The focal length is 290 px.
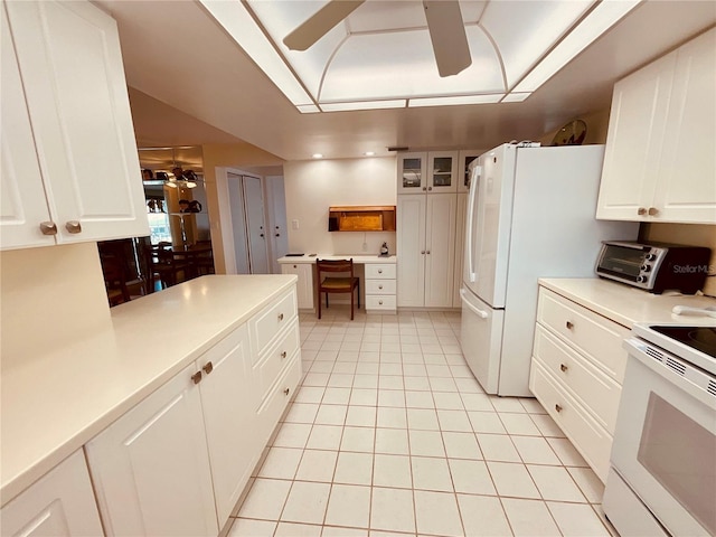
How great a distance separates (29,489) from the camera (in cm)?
54

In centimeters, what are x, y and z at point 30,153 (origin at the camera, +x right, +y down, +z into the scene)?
(-93, -33, 84)

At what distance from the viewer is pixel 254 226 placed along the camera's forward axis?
5.54m

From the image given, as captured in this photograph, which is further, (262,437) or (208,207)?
(208,207)

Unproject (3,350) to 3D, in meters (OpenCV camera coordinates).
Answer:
(-1.13, 0.26, 0.94)

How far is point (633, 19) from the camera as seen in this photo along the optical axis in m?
1.14

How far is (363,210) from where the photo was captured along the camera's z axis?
398cm

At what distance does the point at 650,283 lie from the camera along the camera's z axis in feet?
5.00

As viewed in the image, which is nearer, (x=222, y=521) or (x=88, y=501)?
(x=88, y=501)

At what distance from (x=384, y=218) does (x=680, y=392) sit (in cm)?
329

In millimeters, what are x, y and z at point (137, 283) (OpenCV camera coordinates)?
(-3827, 262, 5078)

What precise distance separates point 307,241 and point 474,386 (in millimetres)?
2880

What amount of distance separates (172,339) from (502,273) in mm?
1880

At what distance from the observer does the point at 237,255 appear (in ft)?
16.6

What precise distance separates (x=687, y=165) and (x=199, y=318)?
227 cm

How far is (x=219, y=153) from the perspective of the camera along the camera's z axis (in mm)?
4070

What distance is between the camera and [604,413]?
135 cm

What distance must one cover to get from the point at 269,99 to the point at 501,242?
1734 millimetres

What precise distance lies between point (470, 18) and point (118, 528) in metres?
2.43

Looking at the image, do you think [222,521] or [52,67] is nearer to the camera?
[52,67]

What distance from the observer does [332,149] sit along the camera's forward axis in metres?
3.37

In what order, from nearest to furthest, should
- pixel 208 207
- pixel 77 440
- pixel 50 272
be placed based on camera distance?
pixel 77 440, pixel 50 272, pixel 208 207

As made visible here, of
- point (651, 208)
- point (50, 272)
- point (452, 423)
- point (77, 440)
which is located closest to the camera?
point (77, 440)
